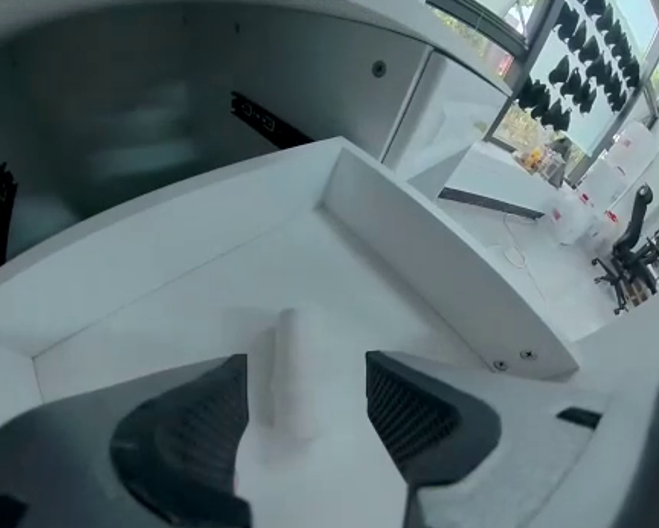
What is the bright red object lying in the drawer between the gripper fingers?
The object between the gripper fingers is white, not red.
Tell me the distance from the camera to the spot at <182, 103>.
0.44 m
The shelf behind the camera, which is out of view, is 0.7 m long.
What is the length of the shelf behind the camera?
0.7 m
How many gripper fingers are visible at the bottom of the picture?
Two
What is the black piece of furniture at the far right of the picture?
An office chair
